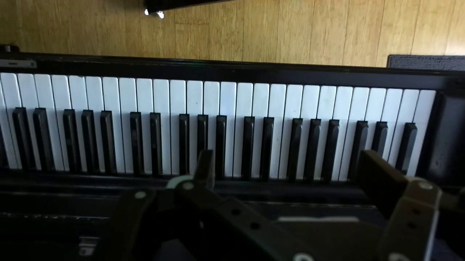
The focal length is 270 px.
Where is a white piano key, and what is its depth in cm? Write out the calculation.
Position in the image: (294, 90)
Opposite edges: (284, 178), (295, 84)
Span in pixels = sqrt((295 - 284)^2 + (178 - 84)^2) = 95 px
Actual span: about 14.4 cm
Distance from the camera = focal length * actual span / span in pixels = 270 * 14.4 / 95 = 40.9 cm
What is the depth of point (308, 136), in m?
0.394
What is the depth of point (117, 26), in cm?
104.5
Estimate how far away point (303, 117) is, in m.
0.387
